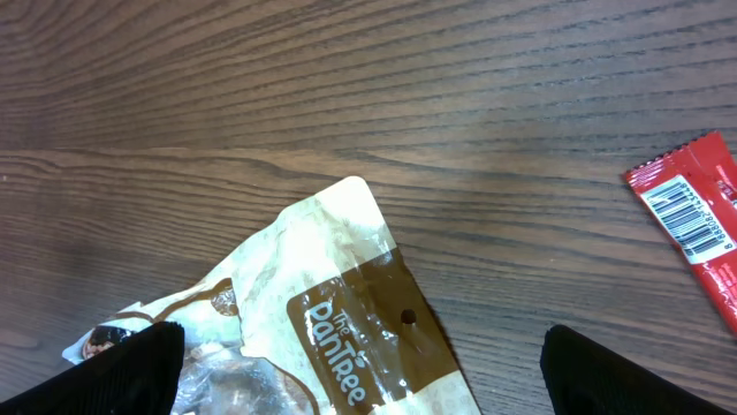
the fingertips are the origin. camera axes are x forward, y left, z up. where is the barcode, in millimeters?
53, -128, 31
